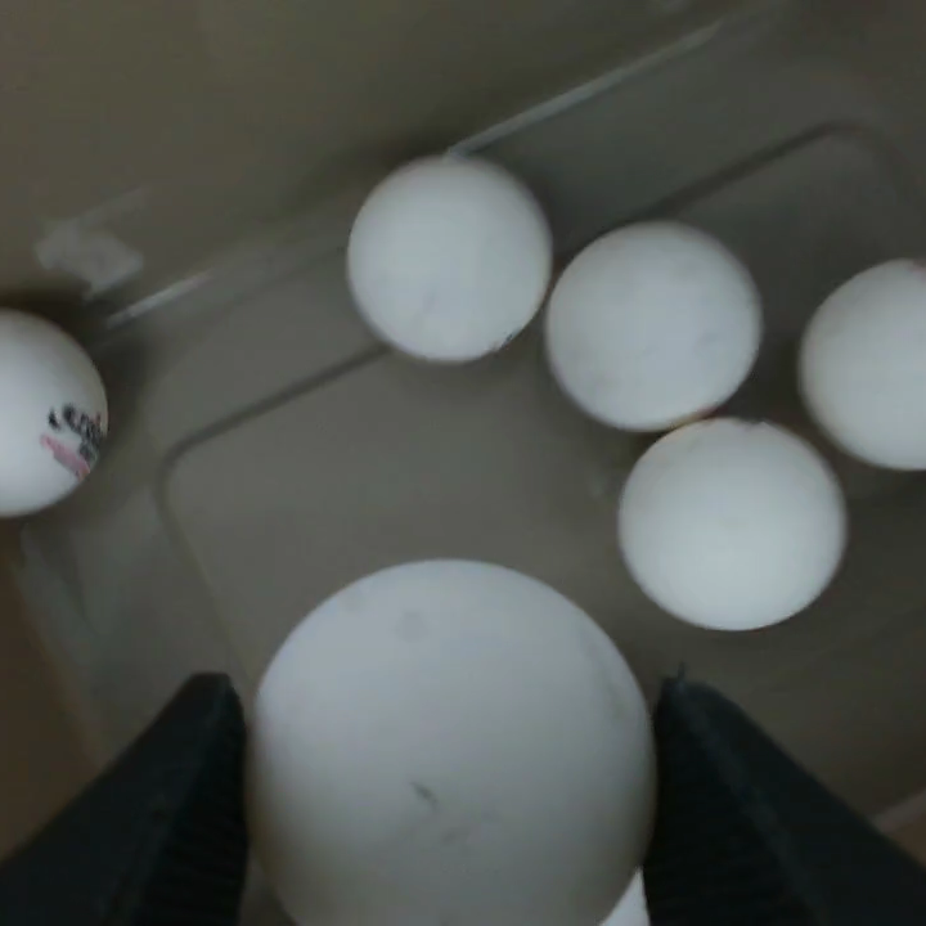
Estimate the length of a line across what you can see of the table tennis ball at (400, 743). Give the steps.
True size ≈ 3.7 cm
Edges: (250, 743), (651, 743)
Apparent size = 651 − 250 = 401 px
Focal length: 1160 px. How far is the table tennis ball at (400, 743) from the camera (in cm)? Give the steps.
Distance = focal length × true size ÷ apparent size = 1160 × 3.7 ÷ 401 = 10.7 cm
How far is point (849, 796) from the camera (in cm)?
23.1
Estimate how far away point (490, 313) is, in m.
0.223
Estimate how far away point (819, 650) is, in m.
0.236
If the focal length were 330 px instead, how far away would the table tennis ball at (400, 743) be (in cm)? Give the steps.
Distance = focal length × true size ÷ apparent size = 330 × 3.7 ÷ 401 = 3.0 cm
